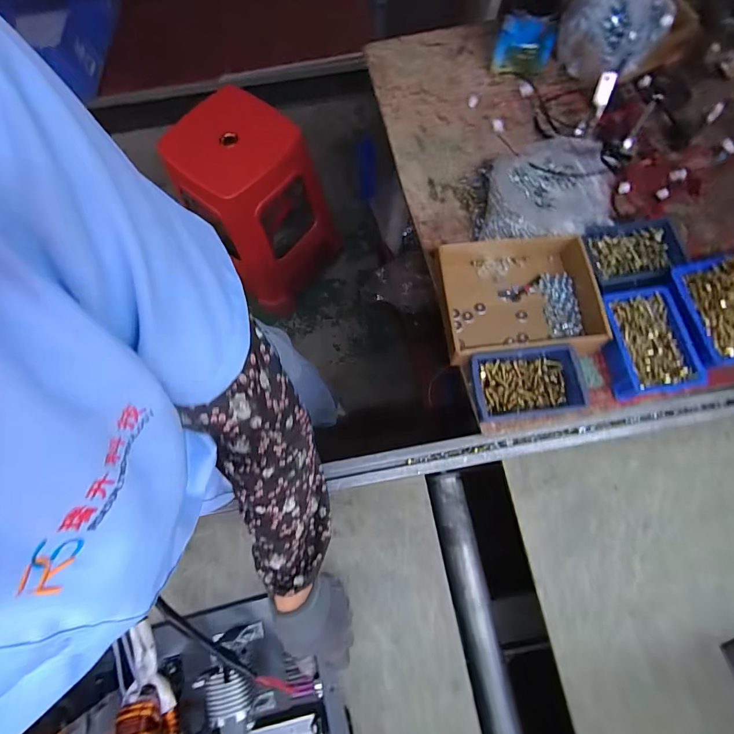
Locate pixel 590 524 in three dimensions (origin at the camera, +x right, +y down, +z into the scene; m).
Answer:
(0.304, 0.215, 0.559)

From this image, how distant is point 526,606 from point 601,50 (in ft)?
3.190

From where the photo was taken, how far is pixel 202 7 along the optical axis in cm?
147.9

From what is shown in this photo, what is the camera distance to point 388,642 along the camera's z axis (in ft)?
1.730

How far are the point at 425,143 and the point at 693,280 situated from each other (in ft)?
1.567

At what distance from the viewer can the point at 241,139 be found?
1032 millimetres

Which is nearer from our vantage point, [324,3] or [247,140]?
[247,140]

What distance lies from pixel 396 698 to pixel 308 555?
0.852ft

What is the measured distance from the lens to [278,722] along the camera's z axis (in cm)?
47.9

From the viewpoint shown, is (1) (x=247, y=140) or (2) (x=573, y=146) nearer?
(2) (x=573, y=146)

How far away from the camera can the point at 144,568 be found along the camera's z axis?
0.216m

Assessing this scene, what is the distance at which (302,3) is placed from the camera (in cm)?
146.1

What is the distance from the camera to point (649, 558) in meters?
0.543

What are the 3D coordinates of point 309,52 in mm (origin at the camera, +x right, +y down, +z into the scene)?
(-230, -1252, 1637)

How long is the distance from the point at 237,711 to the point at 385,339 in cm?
107.5

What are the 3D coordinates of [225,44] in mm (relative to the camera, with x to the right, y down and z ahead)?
(-553, -1261, 1605)

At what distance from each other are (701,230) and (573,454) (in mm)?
444

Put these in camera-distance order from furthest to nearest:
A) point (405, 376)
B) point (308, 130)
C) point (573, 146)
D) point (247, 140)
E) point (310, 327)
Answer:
point (308, 130), point (310, 327), point (405, 376), point (247, 140), point (573, 146)

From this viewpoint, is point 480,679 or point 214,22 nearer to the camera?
point 480,679

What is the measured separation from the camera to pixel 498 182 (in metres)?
0.626

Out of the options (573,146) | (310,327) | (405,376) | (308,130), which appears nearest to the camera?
(573,146)

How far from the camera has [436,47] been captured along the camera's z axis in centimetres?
81.0

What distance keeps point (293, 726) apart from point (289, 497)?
314 millimetres
